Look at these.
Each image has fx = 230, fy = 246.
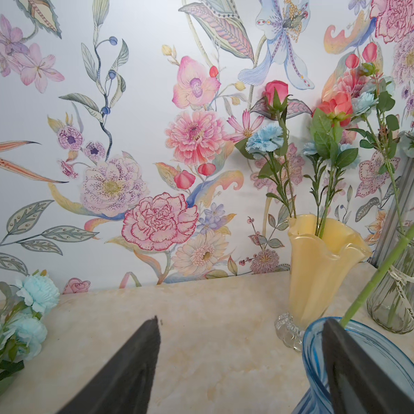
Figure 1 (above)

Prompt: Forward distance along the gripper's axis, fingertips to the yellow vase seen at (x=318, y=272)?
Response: 228mm

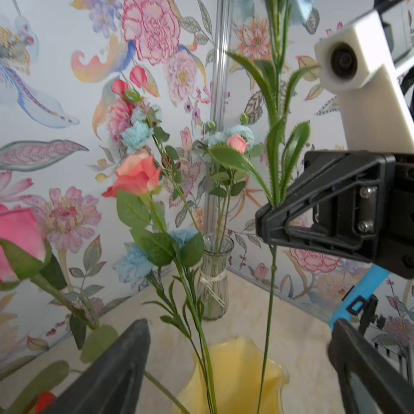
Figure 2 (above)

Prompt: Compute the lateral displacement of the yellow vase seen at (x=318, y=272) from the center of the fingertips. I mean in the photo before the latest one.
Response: Right 126mm

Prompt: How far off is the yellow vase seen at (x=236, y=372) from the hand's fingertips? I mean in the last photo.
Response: 313mm

